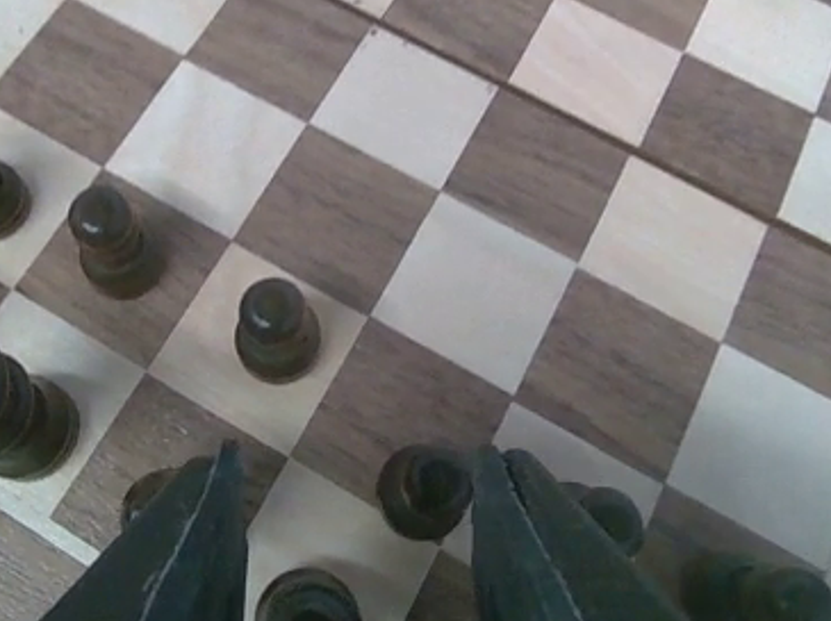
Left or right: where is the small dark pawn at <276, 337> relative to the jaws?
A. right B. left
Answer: B
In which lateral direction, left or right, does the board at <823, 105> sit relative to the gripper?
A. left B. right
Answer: B
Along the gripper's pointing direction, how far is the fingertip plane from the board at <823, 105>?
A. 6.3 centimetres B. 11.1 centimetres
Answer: B
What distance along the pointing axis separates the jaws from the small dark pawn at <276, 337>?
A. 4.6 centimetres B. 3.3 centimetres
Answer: A
